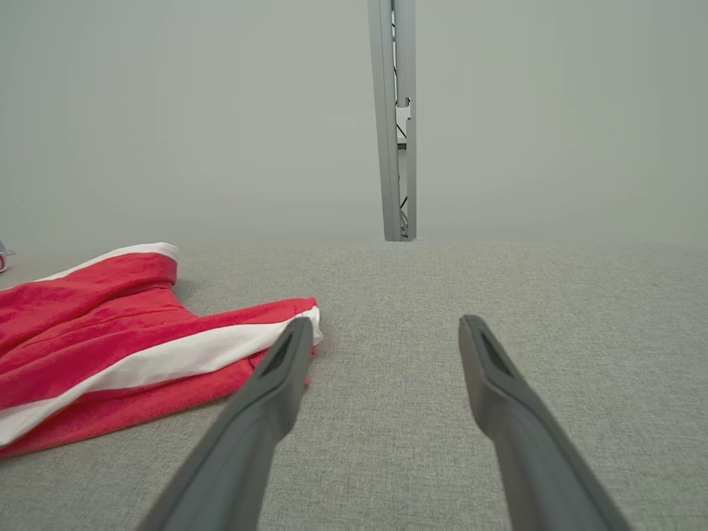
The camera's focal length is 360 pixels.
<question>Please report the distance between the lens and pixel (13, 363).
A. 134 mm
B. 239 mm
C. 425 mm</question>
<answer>B. 239 mm</answer>
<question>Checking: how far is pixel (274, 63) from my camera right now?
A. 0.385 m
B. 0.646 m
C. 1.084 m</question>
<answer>B. 0.646 m</answer>
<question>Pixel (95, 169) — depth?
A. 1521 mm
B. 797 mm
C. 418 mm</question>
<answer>B. 797 mm</answer>
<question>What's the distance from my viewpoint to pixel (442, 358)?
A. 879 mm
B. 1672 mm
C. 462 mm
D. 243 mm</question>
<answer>D. 243 mm</answer>
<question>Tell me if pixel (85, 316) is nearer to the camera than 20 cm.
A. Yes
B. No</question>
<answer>B. No</answer>
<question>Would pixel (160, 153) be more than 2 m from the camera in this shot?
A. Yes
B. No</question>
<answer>B. No</answer>
